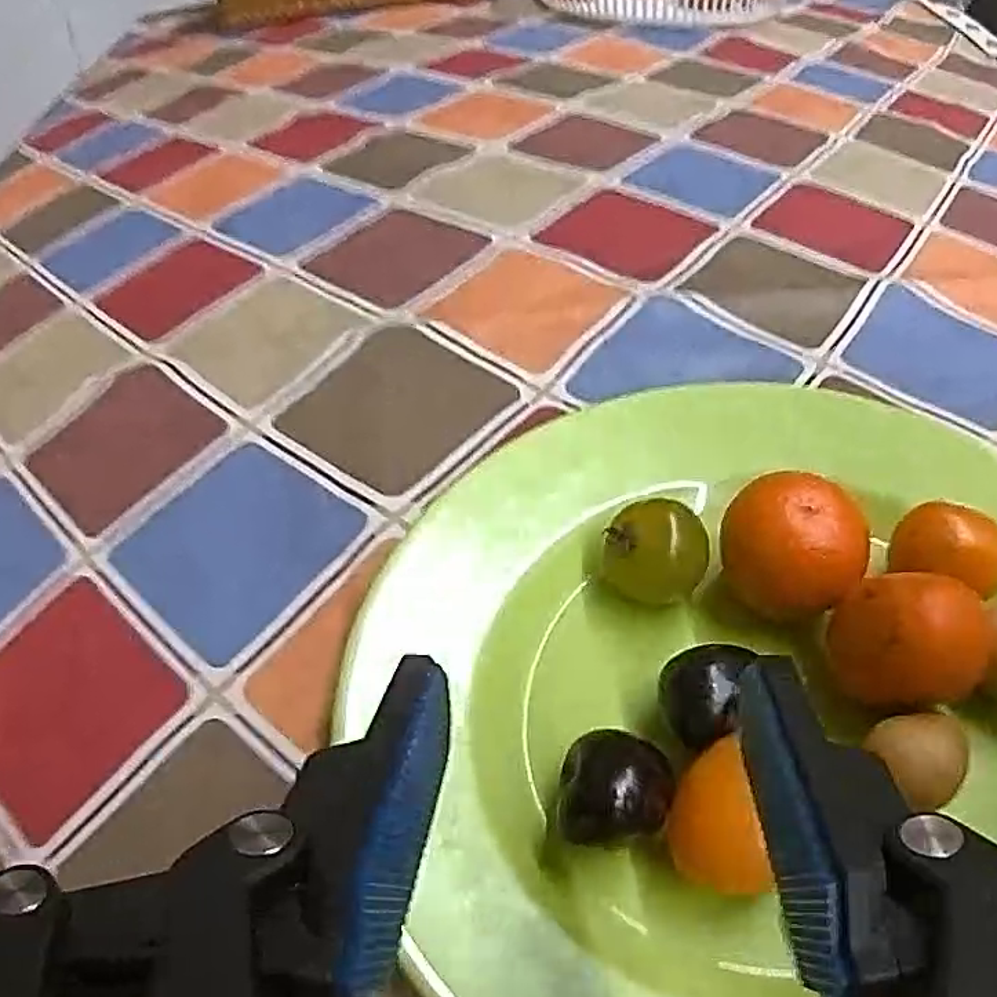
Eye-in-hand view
Q: From the viewpoint of someone looking back toward the camera, is the green tomato seen at (654, 560) on their right or left?
A: left
Q: From the camera's view, to catch the orange tomato seen at (952, 542) before it topples sideways into the green tomato seen at (654, 560), put the support on its right or left side?
A: left
Q: Would the orange tomato seen at (952, 542) be cut away before the middle if you cropped the photo bit by bit from its right side?
A: yes
